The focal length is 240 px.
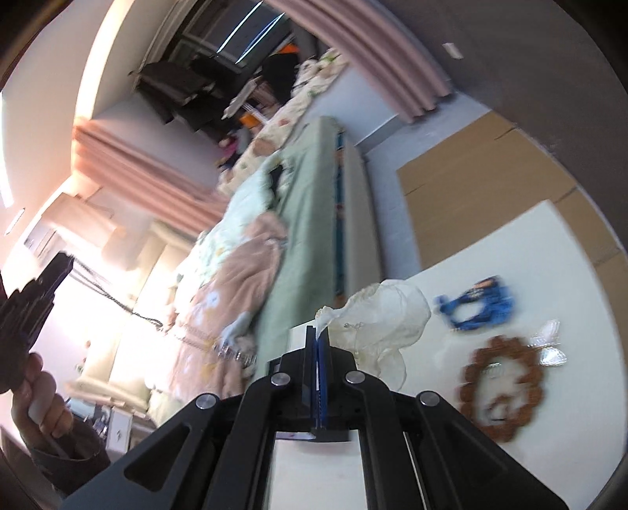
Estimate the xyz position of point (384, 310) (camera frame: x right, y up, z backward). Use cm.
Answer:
(3.9, -2.3, -12.7)

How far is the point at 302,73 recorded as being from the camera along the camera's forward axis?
4.295 feet

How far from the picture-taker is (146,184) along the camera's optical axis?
170.0 centimetres

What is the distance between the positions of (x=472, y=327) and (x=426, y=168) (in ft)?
3.51

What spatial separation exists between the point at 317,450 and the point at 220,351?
1.041 feet

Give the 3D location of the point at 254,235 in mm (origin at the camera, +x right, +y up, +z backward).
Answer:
(-176, 99, -698)

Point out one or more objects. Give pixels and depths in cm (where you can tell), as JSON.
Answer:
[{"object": "blue cord bracelet", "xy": [477, 302]}, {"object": "sheer cream organza pouch", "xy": [387, 314], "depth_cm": 12.6}, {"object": "white table", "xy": [557, 251]}, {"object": "brown wooden bead bracelet", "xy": [502, 387]}]

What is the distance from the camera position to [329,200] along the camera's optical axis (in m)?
0.80

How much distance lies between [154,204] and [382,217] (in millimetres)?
2080

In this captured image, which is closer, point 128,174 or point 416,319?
point 416,319

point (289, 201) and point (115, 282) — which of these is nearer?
point (289, 201)

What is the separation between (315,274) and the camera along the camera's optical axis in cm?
56.5

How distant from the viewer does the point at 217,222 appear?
2.12 metres

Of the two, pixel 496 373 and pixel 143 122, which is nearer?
pixel 496 373

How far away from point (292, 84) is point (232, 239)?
138.9 centimetres

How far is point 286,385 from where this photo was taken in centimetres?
7.6

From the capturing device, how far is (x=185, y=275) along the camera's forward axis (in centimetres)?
145.3

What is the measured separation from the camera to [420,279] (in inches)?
10.75
